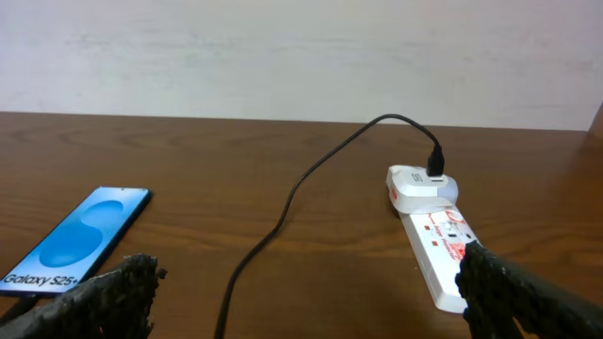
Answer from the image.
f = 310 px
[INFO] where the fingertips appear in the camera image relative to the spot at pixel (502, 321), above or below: above
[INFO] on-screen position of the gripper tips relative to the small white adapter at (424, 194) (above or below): below
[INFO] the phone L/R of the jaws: left
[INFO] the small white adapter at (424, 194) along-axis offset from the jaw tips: 0.219 m
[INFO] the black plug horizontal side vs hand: right
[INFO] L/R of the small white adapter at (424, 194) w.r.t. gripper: right
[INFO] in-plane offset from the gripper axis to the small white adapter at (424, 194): right 0.135 m, then down 0.093 m
